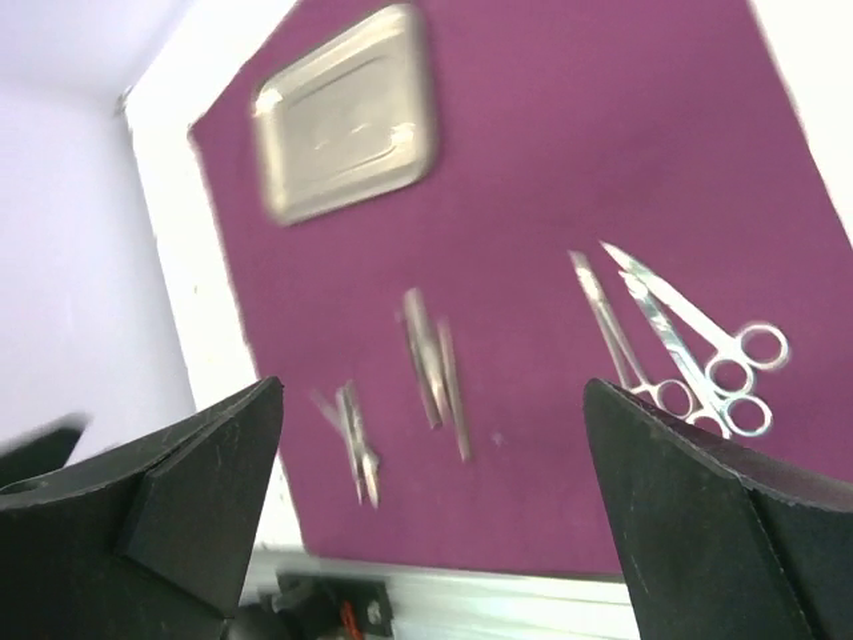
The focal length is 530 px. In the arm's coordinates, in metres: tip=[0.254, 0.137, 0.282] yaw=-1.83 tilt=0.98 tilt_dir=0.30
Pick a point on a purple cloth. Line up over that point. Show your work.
Purple cloth: pixel (632, 126)
Where the gripper would land: (679, 324)
Offset right in the image ≈ -0.034 m
Offset up in the image ≈ 0.137 m
Image right, in the arm's axes = (cos(yaw), sin(yaw)) = (cos(-1.83), sin(-1.83)) = (-0.256, -0.967)
Image up, in the arm's axes = (-sin(yaw), cos(yaw)) = (0.967, -0.256)
Move = offset right · image right + offset up · image up = -0.034 · (-0.256, -0.967) + 0.137 · (0.967, -0.256) = (0.141, -0.002) m
Target = tip + move = (0.254, 0.137) + (0.141, -0.002) = (0.395, 0.135) m
Distance to move = √(0.141² + (-0.002)²) = 0.141 m
Lined up to begin with (within 0.02 m)? 0.141 ≥ 0.02, so no
